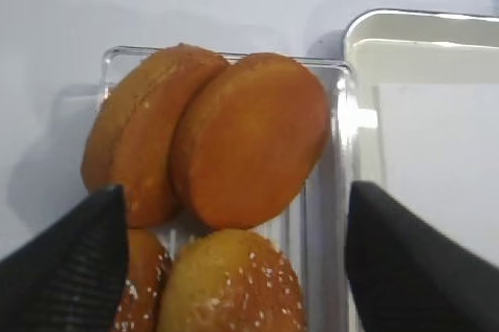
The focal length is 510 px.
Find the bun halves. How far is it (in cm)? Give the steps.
Location: (251, 138)
Opposite edges: (201, 219), (296, 62)
Apparent span = sqrt((296 - 201)^2 + (219 - 62)^2) = 184 px
Real span: about 9.1 cm
Distance = focal length * real span / apparent span = 510 * 9.1 / 184 = 25.2 cm
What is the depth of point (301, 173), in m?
0.287
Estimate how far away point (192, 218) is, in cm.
28.2
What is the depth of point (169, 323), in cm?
22.4
